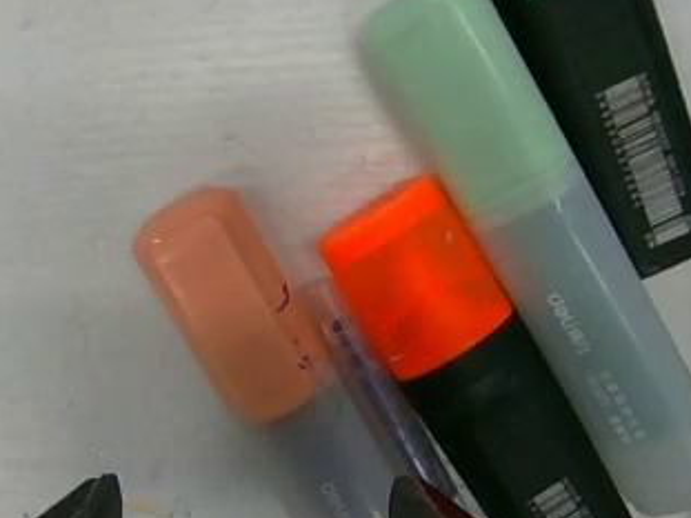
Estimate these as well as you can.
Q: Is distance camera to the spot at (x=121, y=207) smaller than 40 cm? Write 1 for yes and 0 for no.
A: 1
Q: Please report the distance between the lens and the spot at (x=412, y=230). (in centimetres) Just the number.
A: 16.6
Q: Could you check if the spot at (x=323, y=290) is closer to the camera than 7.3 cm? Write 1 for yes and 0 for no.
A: 0
